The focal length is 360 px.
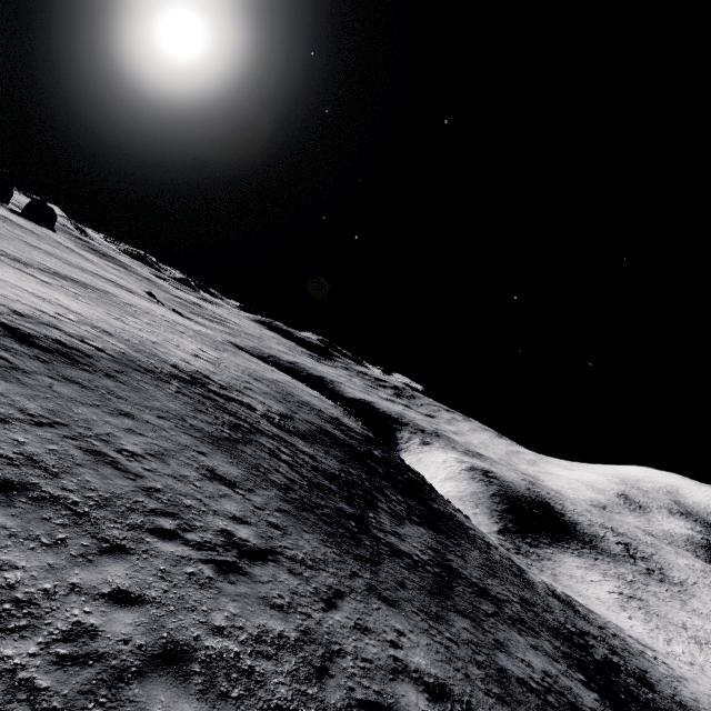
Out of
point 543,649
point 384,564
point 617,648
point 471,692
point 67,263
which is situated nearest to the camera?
point 471,692

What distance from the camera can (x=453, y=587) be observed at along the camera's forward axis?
52.0ft

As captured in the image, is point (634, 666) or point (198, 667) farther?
point (634, 666)

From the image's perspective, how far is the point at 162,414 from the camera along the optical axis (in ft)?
42.0

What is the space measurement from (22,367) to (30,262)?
23.8 m

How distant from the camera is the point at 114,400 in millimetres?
11703

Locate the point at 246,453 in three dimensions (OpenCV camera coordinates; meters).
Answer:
(-4.35, 3.90, 14.12)

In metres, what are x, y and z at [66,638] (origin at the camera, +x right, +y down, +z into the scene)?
(-3.83, 3.75, 4.71)

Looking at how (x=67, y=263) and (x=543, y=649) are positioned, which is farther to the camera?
(x=67, y=263)

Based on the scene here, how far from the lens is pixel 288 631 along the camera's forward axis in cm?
730

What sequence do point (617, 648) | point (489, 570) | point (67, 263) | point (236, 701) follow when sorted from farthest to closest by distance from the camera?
point (67, 263)
point (617, 648)
point (489, 570)
point (236, 701)

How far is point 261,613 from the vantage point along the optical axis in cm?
727

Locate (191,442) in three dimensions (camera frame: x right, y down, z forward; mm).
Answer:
(-5582, 2971, 12109)

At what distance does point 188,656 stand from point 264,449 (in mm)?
10376

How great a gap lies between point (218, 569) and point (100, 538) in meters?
2.39

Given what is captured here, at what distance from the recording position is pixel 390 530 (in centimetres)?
1691

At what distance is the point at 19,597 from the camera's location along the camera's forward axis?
482 cm

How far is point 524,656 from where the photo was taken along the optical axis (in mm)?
14359

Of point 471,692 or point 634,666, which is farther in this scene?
point 634,666

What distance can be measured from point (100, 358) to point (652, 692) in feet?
112

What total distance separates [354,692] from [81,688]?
499 centimetres

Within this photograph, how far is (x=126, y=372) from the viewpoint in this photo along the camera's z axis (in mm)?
14406

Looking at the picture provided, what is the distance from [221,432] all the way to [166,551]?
753cm
